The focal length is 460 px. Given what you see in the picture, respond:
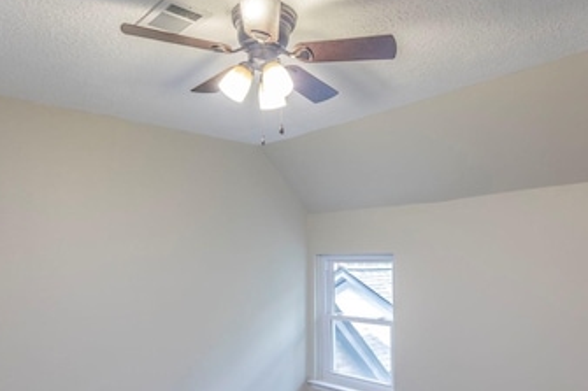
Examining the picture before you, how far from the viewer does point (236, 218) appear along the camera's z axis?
12.3 feet

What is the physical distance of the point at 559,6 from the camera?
71.2 inches

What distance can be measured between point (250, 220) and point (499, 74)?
2160mm

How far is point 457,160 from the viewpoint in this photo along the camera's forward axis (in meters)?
3.06

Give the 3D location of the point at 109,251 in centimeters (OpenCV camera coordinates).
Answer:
(-120, 39, 305)

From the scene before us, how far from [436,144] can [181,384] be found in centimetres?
245

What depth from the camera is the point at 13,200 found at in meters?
2.72

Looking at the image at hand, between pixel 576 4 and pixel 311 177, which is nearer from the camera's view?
pixel 576 4

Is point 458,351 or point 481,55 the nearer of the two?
point 481,55

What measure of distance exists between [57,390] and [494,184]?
3063 mm

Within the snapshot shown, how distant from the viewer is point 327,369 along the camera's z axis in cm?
408

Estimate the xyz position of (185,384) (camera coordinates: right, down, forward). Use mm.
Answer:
(-798, 1412, 3261)

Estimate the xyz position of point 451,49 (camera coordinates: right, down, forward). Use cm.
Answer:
(71, -63, 215)

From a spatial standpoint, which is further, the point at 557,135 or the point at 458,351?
the point at 458,351

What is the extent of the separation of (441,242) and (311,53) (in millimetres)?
2129

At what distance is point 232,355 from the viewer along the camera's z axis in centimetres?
357

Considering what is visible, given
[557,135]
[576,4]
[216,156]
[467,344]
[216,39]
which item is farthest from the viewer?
[216,156]

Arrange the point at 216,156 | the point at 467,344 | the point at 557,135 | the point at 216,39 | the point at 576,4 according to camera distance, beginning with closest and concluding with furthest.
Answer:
the point at 576,4
the point at 216,39
the point at 557,135
the point at 467,344
the point at 216,156

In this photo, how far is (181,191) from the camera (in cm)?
345

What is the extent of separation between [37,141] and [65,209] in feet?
1.38

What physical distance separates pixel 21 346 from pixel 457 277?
2831 millimetres

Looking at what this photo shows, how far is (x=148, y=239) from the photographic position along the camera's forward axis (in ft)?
10.6

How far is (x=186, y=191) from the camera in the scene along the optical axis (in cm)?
348
